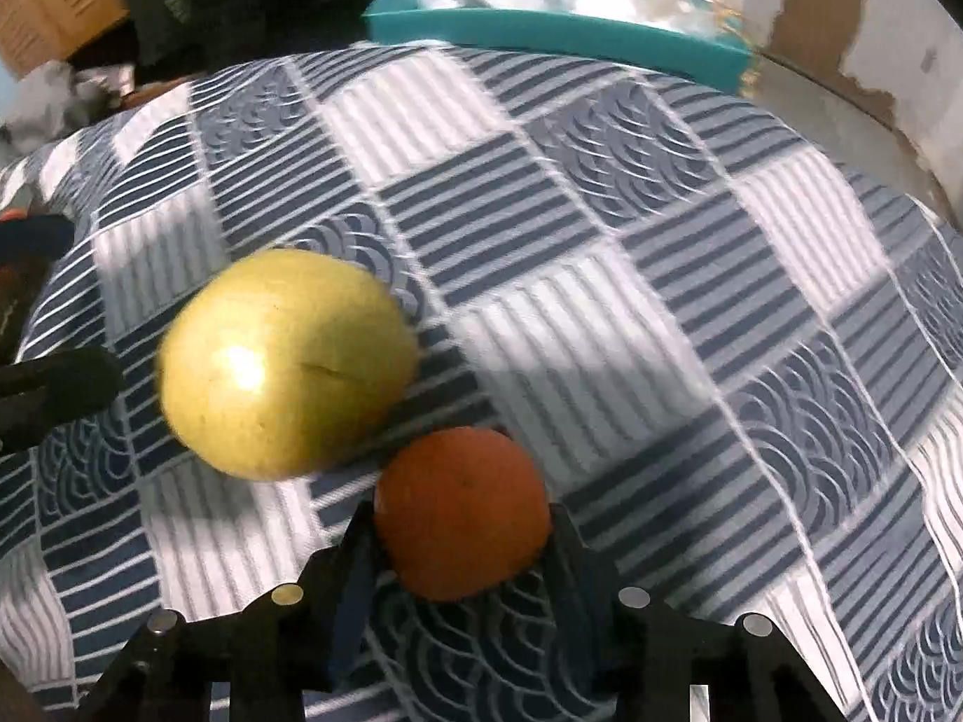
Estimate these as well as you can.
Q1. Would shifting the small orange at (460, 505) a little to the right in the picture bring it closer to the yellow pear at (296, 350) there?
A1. No

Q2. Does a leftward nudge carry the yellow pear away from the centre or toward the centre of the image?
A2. Away from the centre

